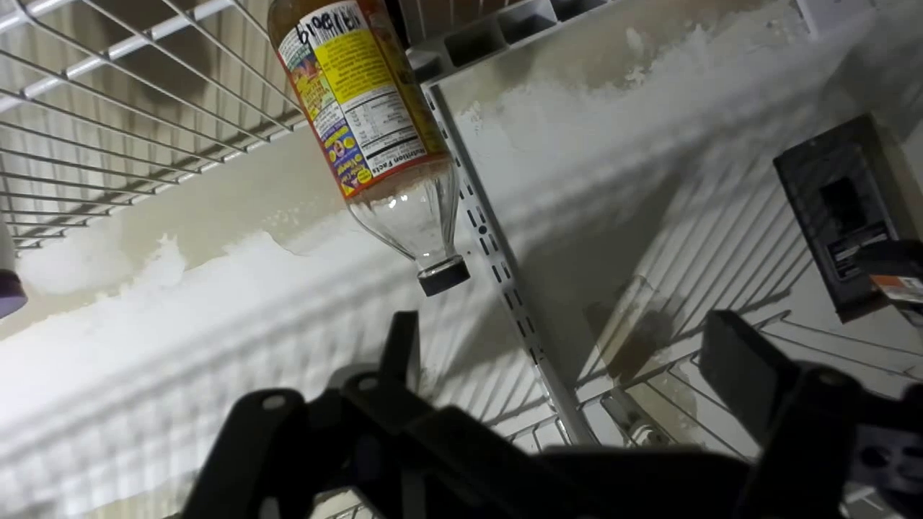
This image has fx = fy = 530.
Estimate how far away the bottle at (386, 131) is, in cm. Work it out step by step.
Real span ≈ 6.3 cm
Edge pixels: (327, 160), (429, 112)
Span in pixels = sqrt((429 - 327)^2 + (160 - 112)^2) = 113 px
Distance = focal length * real span / span in pixels = 530 * 6.3 / 113 = 29.5 cm
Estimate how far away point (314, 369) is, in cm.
56.3
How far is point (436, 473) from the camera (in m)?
0.088
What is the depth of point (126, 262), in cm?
55.1
